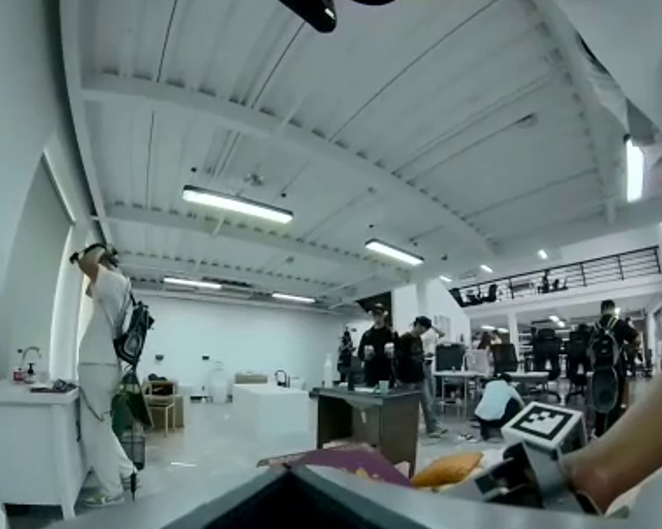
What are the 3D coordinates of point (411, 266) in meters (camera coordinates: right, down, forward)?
(1.674, 0.004, 5.602)

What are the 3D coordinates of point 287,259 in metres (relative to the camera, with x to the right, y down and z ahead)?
(-0.842, -0.117, 5.169)

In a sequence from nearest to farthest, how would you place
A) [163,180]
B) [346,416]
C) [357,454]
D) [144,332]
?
[357,454] → [144,332] → [346,416] → [163,180]

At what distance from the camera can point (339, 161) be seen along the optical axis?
2678mm

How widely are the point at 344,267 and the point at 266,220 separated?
79.14 inches

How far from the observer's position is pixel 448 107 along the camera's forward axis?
2.277 metres

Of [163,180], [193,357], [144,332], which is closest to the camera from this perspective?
[144,332]

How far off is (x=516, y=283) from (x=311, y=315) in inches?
176.01

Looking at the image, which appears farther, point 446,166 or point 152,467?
point 446,166

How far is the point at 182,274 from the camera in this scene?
4914 mm

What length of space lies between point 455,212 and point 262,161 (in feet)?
9.041

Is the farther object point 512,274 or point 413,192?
point 512,274

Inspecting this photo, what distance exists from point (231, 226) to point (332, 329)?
10.193 ft

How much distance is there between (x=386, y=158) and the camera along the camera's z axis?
9.665ft

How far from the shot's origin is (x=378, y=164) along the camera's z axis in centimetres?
305.0

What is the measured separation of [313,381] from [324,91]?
5029 millimetres

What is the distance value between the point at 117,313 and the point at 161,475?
1.499 meters

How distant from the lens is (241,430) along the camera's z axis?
126.66 inches

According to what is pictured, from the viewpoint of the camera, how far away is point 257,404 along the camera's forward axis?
322.0cm

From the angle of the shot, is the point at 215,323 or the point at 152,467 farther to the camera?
the point at 215,323

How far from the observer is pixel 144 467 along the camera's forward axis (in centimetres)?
153.1

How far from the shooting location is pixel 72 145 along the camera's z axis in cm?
186.5

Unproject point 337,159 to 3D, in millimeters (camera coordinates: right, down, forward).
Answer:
(84, -1040, 2667)
